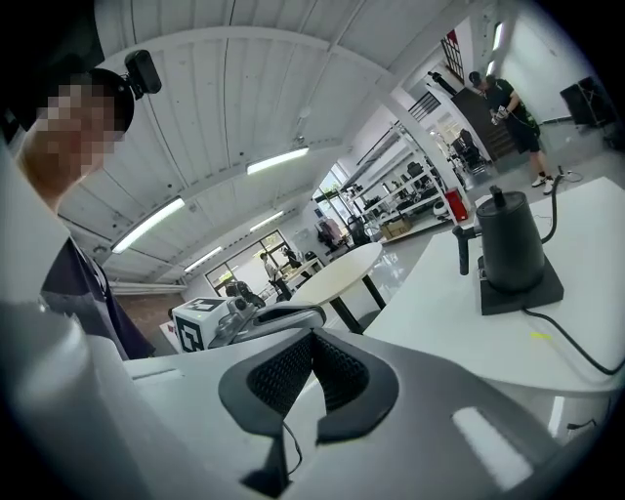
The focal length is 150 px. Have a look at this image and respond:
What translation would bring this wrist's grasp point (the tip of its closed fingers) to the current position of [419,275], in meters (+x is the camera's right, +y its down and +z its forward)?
(0.382, 0.025, 0.344)

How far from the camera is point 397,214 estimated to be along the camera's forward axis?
2.68 meters

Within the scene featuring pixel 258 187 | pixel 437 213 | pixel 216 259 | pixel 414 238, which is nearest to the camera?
pixel 437 213

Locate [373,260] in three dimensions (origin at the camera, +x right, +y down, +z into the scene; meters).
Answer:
(0.405, 0.044, 0.941)

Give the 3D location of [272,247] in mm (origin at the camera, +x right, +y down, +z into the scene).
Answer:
(-1292, -196, 4705)

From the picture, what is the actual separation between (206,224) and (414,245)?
4.30 metres

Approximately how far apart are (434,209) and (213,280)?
596.9 cm

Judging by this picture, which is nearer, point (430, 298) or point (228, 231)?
point (430, 298)

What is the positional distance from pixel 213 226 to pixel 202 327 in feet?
12.61

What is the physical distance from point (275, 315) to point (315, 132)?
3314mm

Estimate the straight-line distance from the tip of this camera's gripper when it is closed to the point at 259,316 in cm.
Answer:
11.6

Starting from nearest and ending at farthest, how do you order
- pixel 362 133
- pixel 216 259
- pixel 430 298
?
pixel 430 298 < pixel 216 259 < pixel 362 133

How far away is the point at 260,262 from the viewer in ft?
15.38

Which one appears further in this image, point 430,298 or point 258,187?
point 258,187

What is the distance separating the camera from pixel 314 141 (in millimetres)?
2677

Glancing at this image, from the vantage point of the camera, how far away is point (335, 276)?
1.16m

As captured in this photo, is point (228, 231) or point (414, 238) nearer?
point (414, 238)

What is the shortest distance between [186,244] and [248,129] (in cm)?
289.7

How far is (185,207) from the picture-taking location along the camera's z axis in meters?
1.99

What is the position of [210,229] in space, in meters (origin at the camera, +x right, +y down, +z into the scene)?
(-2.510, -0.582, 3.190)

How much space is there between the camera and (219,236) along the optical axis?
347.7 cm

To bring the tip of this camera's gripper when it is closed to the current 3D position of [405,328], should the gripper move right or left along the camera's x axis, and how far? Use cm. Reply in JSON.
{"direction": "right", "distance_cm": 23.6}

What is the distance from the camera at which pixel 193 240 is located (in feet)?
9.84

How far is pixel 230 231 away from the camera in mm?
3738

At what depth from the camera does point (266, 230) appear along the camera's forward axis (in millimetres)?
4717

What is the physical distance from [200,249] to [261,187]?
2.21 meters

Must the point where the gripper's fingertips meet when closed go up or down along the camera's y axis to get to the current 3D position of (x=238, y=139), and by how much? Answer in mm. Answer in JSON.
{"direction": "up", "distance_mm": 1637}
